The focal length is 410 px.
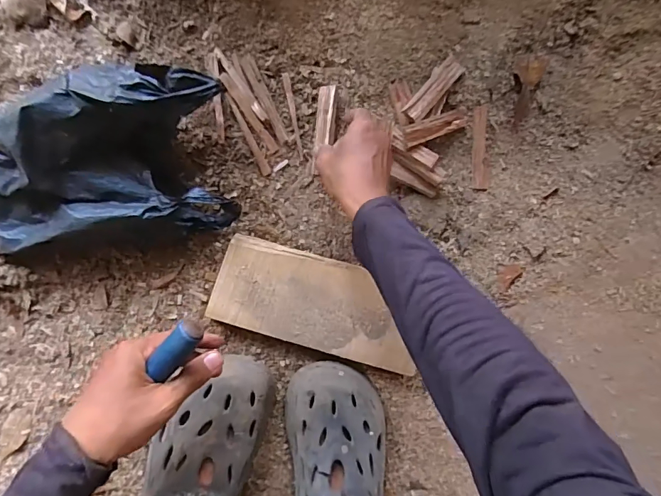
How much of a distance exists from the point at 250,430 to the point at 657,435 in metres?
0.570

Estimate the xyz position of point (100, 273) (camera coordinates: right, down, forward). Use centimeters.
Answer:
(-27.8, 3.1, 49.7)

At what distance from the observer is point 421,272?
1.171ft

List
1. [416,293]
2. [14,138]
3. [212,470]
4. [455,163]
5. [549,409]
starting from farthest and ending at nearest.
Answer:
[455,163] → [212,470] → [14,138] → [416,293] → [549,409]

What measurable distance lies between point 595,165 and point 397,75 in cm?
33.4

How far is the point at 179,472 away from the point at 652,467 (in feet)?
2.071

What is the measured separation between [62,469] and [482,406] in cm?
30.2

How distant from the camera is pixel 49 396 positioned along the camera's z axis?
0.492 meters

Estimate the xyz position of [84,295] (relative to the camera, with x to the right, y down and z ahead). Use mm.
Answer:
(-298, 58, 497)

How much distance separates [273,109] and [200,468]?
0.426 meters

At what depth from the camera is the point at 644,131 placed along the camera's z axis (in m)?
0.625

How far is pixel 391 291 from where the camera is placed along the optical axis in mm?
371

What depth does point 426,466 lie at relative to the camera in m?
0.555

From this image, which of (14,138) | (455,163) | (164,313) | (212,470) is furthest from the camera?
(455,163)

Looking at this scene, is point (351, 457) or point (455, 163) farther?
point (455, 163)

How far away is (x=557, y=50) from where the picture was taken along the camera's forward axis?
0.612 m

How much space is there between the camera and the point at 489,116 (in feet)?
1.936

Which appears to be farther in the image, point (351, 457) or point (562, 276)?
point (562, 276)

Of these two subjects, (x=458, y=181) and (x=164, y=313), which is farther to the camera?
(x=458, y=181)

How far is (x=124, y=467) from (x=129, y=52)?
1.639ft

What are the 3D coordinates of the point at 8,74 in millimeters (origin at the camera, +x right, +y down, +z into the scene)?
(-378, -203, 483)

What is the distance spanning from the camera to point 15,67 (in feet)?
1.585

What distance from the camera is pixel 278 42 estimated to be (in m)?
0.535
